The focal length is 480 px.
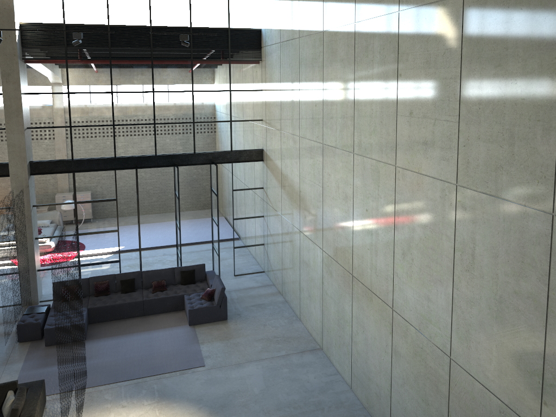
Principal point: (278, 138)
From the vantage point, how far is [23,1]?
11954 millimetres

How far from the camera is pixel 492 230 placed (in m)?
5.34

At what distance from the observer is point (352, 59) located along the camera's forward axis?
27.7ft

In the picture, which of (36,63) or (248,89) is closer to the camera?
(36,63)

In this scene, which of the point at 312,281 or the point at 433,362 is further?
the point at 312,281

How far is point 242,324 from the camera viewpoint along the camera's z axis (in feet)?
38.0

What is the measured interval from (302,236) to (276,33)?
5.28 meters

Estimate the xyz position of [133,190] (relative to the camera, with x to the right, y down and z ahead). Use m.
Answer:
(-6.35, 2.26, 20.98)

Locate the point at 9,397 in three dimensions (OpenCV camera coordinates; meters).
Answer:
(-4.45, 4.29, 7.89)

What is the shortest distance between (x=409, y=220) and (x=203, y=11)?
8904mm

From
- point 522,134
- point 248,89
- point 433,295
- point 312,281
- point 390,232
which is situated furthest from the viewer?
point 248,89

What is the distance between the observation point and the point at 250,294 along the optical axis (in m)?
13.2

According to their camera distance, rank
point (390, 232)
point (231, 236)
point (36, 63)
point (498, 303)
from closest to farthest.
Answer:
1. point (498, 303)
2. point (390, 232)
3. point (36, 63)
4. point (231, 236)

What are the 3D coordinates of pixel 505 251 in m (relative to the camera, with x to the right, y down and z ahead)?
(2.47, 1.22, 5.17)

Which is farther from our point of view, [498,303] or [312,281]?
[312,281]

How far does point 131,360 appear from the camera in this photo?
1011 cm

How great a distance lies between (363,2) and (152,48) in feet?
23.0

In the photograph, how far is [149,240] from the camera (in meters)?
17.6

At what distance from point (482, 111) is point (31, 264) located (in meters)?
11.9

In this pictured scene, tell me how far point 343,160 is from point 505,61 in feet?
14.0

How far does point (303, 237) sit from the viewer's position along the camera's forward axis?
11262 millimetres

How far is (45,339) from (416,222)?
346 inches

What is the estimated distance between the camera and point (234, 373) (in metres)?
9.63
